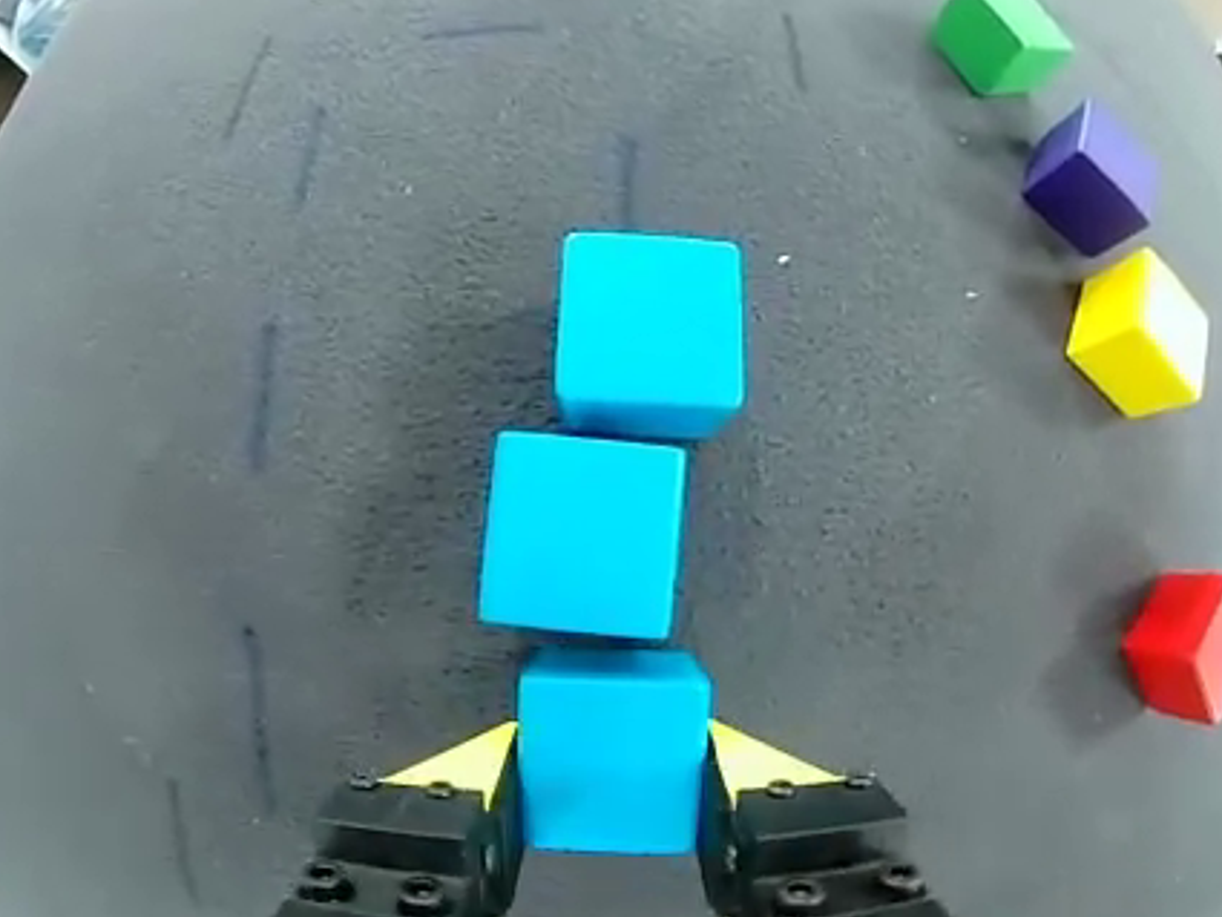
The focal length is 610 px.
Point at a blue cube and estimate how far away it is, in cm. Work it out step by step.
Position in the image: (648, 317)
Edges: (559, 337), (743, 337)
Span in pixels = 743 - 559 = 184 px
Physical span ~ 2.9 cm
Depth = focal length * physical span / span in pixels = 610 * 2.9 / 184 = 9.6 cm
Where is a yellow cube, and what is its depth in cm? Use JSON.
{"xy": [1114, 337], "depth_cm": 10.6}
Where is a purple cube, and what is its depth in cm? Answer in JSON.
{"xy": [1082, 185], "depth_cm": 10.7}
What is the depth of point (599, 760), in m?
0.092
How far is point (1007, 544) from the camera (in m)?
0.121
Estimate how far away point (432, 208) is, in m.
0.124
